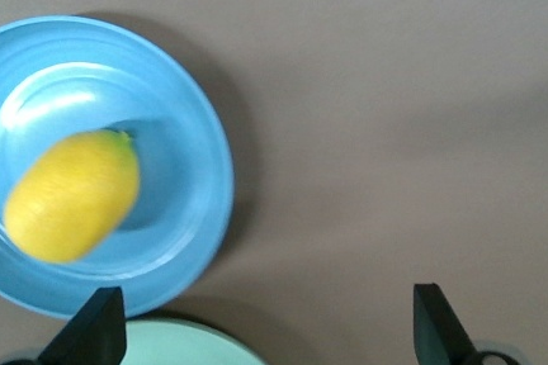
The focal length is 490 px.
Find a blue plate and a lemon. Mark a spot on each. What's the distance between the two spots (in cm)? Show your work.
Blue plate: at (192, 137), depth ≈ 30.3 cm
Lemon: at (71, 194), depth ≈ 26.0 cm
Difference in the image plane ≈ 6.2 cm
Depth difference = 30.3 - 26.0 = 4.3 cm
Total distance = √(difference in the image plane² + depth difference²) = √(6.2² + 4.3²) = 7.5 cm
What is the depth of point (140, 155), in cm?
31.0
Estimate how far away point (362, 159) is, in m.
0.315
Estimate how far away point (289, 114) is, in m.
0.311
